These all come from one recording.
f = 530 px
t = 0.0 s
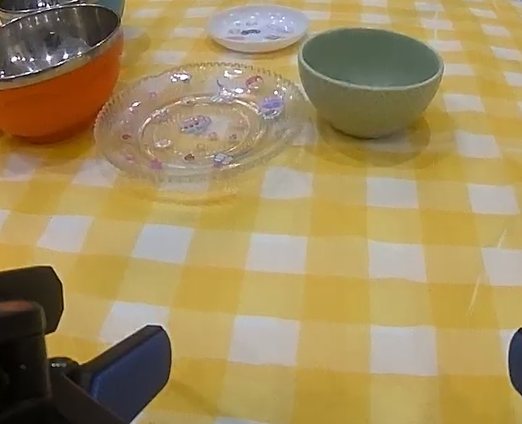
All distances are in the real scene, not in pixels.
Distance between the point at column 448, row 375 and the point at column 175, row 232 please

6.0 in

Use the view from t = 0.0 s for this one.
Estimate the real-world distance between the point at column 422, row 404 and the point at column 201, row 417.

3.5 in

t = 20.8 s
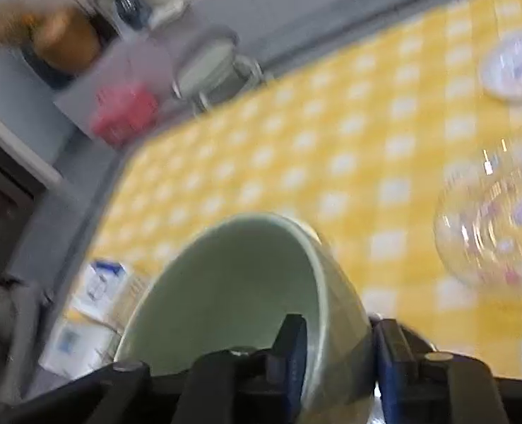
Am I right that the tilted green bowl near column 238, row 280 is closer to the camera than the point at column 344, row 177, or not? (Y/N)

Y

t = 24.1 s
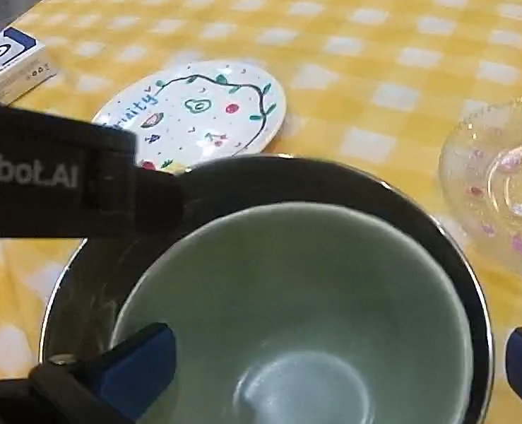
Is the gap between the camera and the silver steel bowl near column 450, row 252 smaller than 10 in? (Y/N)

Y

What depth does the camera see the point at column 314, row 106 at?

13.2 in

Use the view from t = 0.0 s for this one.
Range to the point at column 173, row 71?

14.9 in

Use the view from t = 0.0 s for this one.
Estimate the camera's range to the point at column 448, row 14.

19.5 in

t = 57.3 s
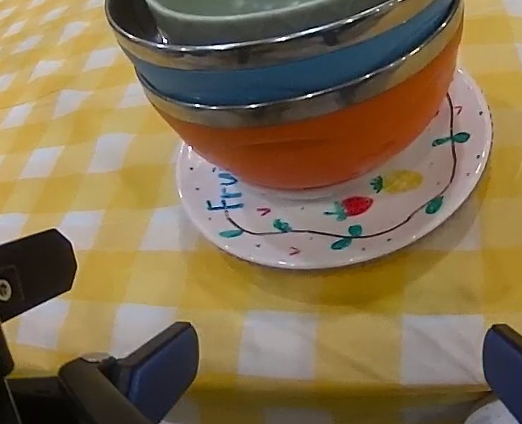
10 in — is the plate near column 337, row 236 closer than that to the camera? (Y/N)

Y

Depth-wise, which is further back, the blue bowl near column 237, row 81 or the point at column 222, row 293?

the point at column 222, row 293

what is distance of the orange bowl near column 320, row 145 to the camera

6.5 in

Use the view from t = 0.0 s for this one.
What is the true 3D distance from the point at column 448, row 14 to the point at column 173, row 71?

11.8 in

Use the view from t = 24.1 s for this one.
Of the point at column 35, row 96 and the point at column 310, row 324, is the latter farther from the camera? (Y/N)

N

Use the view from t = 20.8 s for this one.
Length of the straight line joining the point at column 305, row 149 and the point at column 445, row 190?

7.7 in

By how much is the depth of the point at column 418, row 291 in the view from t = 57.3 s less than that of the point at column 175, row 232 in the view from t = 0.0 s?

3.6 in

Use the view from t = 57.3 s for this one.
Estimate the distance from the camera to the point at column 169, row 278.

8.9 in

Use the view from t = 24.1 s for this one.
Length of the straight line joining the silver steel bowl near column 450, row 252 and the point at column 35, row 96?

15.6 in

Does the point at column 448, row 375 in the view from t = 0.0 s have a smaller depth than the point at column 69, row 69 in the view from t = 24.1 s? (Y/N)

Y

